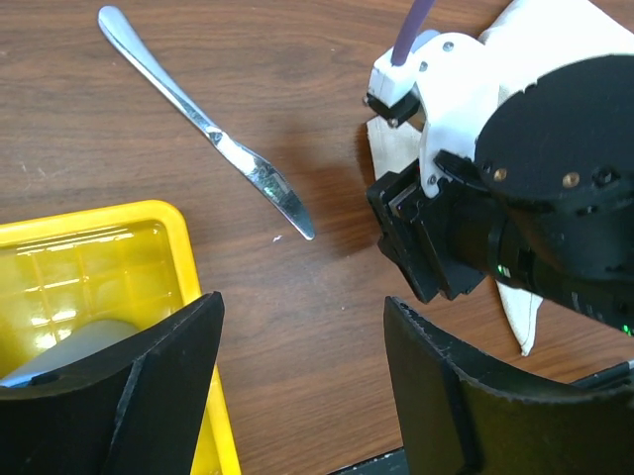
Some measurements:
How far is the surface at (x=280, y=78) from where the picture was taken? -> 31.6 cm
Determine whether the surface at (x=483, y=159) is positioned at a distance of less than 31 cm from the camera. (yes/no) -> yes
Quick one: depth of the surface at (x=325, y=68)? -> 32.8 cm
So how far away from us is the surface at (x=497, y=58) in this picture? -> 38.5 cm
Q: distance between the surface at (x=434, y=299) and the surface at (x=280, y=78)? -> 25.1 cm
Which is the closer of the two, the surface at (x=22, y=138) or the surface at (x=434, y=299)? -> the surface at (x=22, y=138)
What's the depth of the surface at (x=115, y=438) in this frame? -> 7.2 cm
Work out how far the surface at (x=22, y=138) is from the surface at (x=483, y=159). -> 29.2 cm
